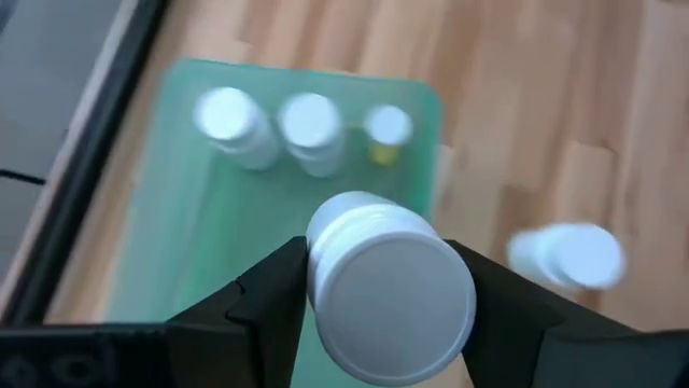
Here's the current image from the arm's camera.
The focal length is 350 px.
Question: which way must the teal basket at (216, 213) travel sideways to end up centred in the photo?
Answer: right

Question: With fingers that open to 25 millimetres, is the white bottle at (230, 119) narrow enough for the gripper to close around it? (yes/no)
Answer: no

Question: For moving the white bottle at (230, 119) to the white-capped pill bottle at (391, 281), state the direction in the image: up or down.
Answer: down

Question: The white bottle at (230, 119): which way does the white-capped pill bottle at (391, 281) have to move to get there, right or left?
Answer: left

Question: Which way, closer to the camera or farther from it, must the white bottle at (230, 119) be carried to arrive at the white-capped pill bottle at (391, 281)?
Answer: closer

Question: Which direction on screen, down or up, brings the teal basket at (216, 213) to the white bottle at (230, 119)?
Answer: up

